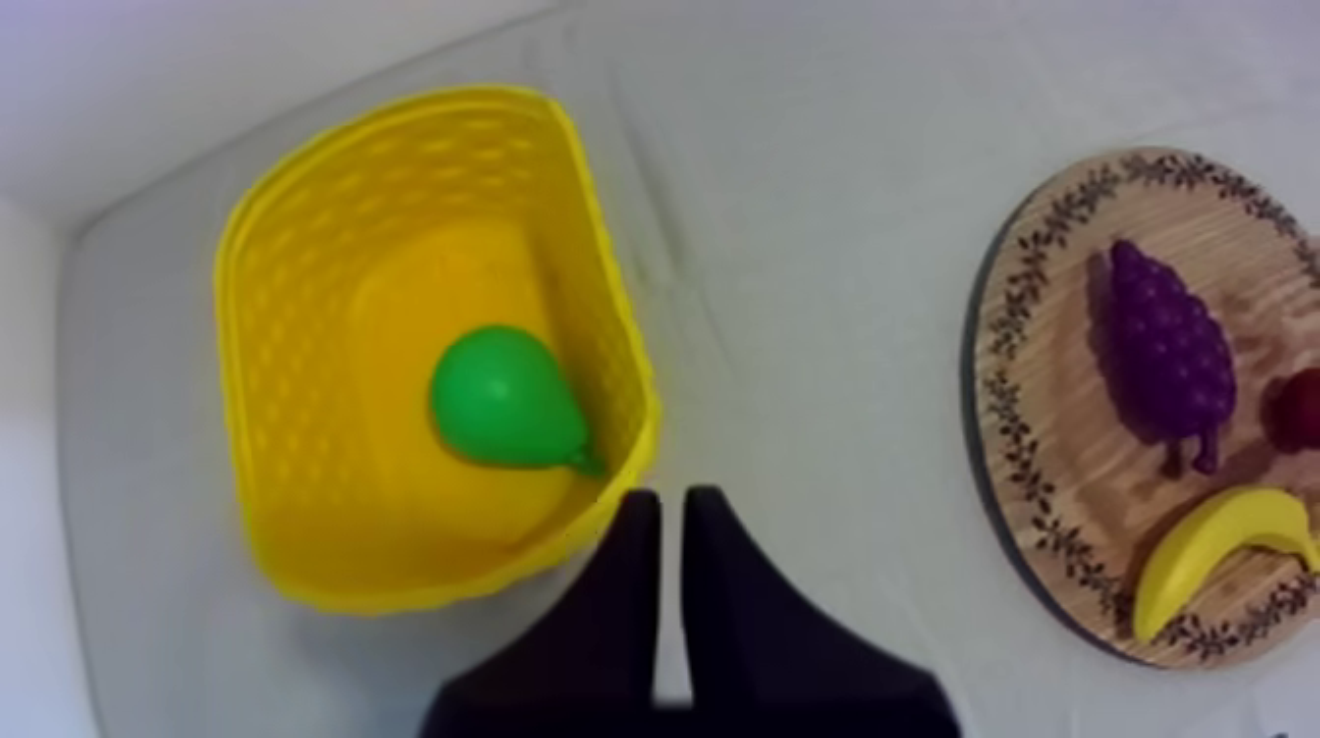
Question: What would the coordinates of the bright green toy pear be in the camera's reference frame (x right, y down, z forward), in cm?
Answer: -7.0, 2.2, 35.9

